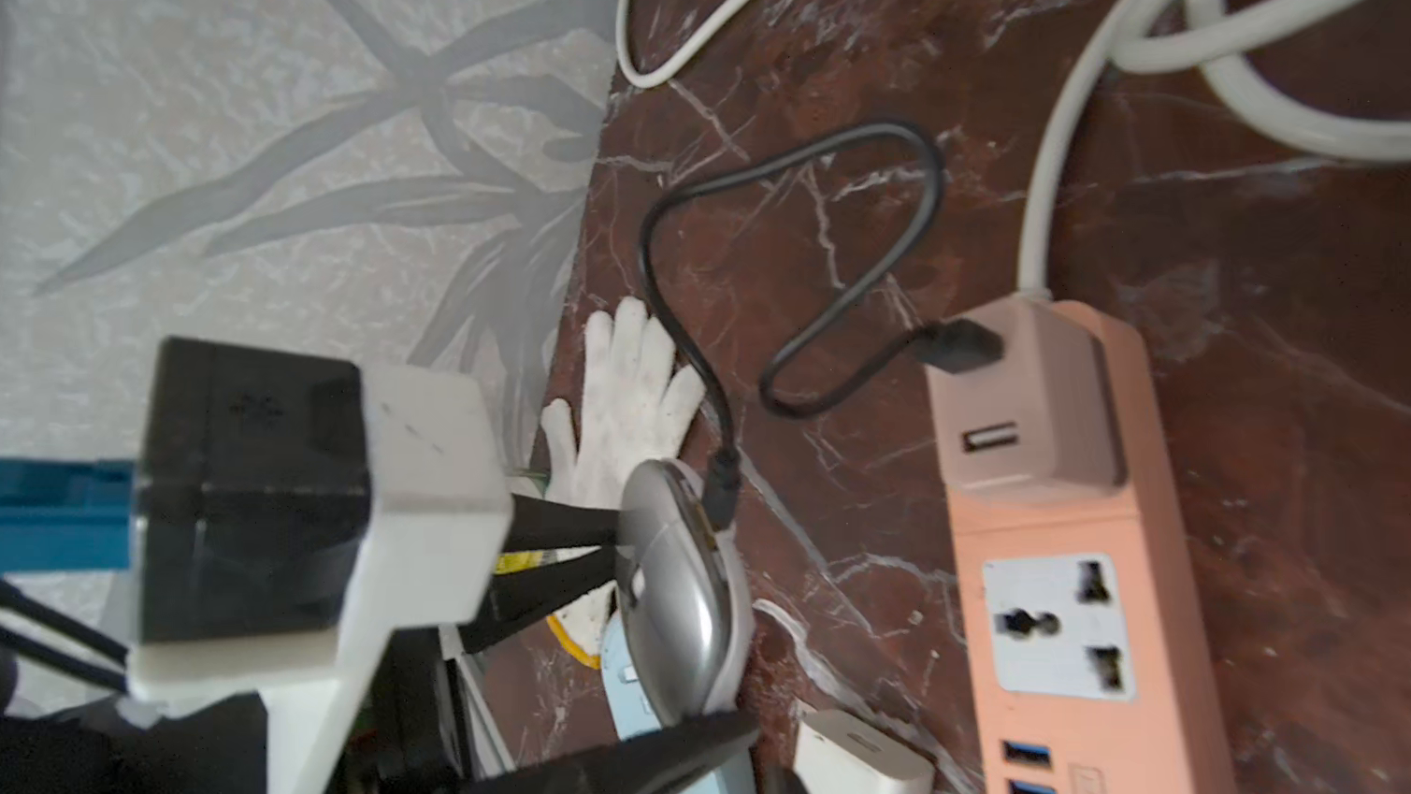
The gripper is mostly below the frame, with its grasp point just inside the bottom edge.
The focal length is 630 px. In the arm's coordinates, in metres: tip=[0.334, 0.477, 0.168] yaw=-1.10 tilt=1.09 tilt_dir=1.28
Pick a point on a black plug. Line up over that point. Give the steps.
Black plug: at (957, 345)
Spot straight below the gripper: (1058, 700)
Gap right in the image ≈ 0.011 m (as if seen from straight overhead; perspective puts the point's pixel left of the landing spot)
Gap up in the image ≈ 0.077 m
Image right, in the arm's axes = (cos(yaw), sin(yaw)) = (cos(-1.10), sin(-1.10)) = (0.454, -0.891)
Image up, in the arm's axes = (-sin(yaw), cos(yaw)) = (0.891, 0.454)
Move = gap right × image right + gap up × image up = 0.011 × (0.454, -0.891) + 0.077 × (0.891, 0.454) = (0.074, 0.025) m
Goal = tip + move = (0.334, 0.477) + (0.074, 0.025) = (0.408, 0.502) m
Length of the move = √(0.074² + 0.025²) = 0.078 m
Lined up already (within 0.02 m)? 0.078 ≥ 0.02, so no
